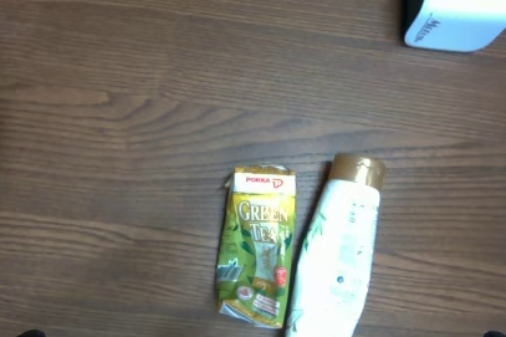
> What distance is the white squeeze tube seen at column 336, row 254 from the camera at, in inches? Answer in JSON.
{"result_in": 13.8}
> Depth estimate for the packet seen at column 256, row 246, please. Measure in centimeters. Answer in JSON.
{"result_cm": 34.0}
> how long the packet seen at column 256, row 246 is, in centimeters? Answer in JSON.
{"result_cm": 13.1}
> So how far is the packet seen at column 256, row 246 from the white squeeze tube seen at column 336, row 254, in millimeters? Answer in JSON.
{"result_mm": 70}
